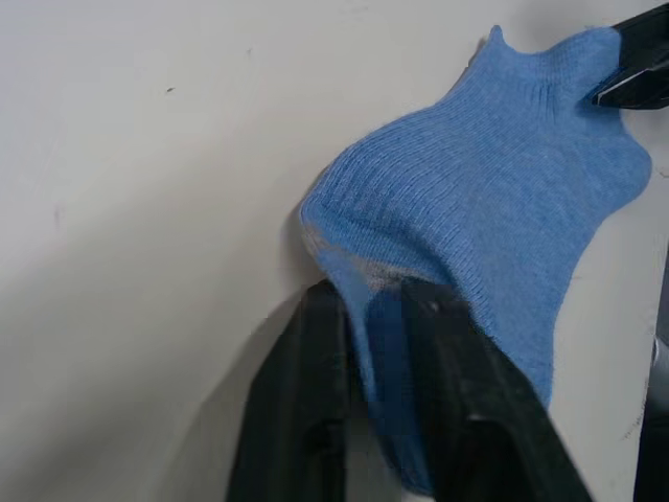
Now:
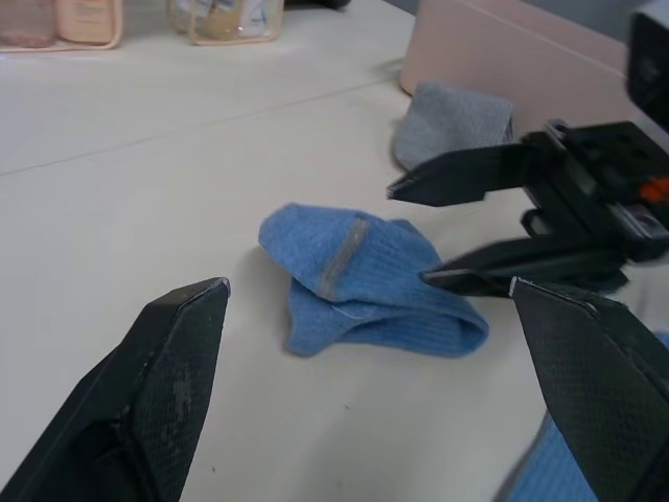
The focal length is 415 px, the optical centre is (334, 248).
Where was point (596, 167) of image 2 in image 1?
moved
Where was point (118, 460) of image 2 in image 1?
on the gripper
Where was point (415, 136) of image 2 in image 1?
out of view
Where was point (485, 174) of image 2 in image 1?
moved
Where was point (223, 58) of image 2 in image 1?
out of view
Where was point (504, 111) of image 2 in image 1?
out of view
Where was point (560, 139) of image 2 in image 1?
moved
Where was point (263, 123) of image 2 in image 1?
out of view
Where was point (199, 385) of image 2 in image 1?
on the gripper
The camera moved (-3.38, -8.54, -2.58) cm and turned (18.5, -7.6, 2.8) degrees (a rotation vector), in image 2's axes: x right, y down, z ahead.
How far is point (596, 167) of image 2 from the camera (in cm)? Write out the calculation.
Same point in image 1: it moved, so can't triangulate
Depth: about 16.1 cm
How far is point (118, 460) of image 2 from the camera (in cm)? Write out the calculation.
Same point in image 1: it moves with the camera, so can't triangulate
Depth: about 5.6 cm
